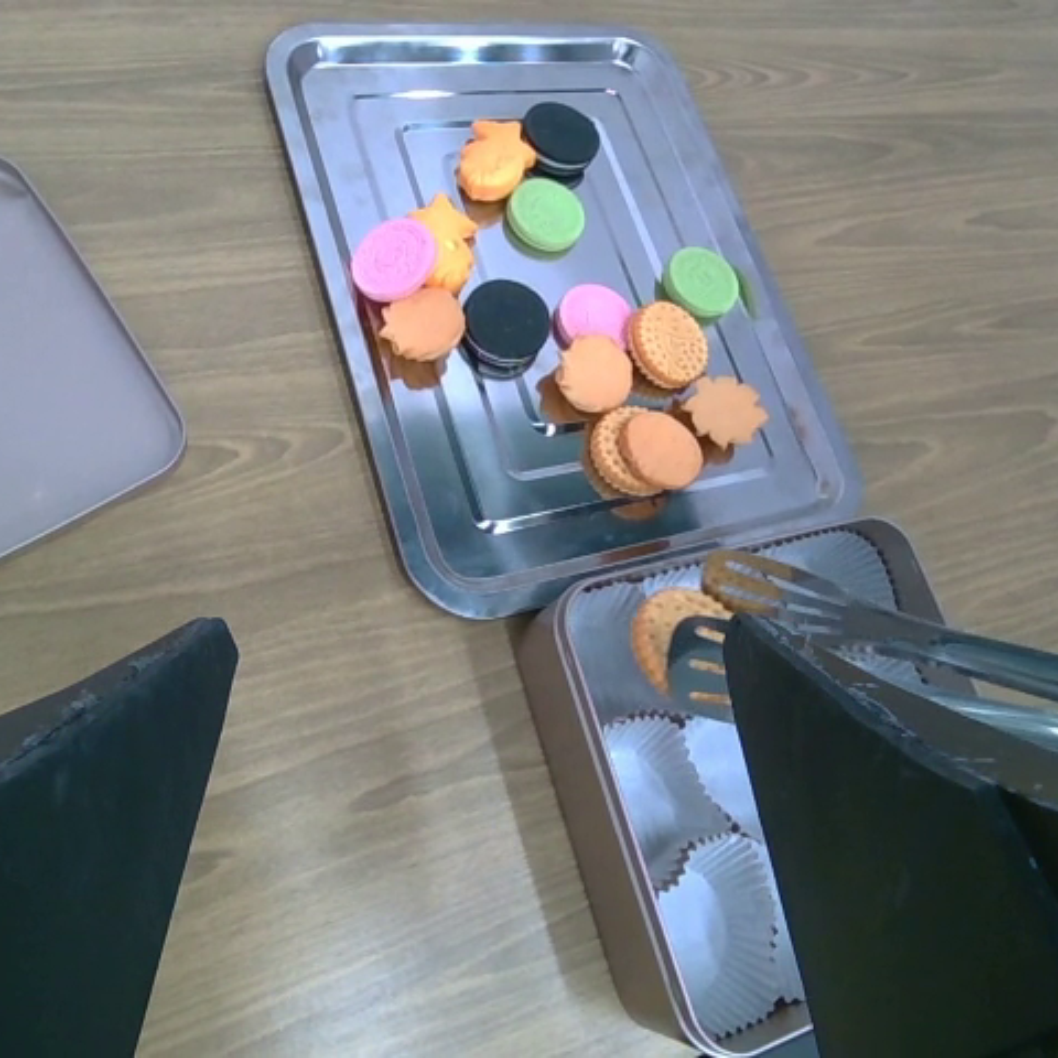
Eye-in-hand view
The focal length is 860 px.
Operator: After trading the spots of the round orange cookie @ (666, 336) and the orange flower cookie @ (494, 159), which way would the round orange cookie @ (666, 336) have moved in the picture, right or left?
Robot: left
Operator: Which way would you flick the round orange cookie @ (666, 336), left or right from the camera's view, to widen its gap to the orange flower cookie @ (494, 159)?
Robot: right
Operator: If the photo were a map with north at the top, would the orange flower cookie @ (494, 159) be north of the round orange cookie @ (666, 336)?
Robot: yes
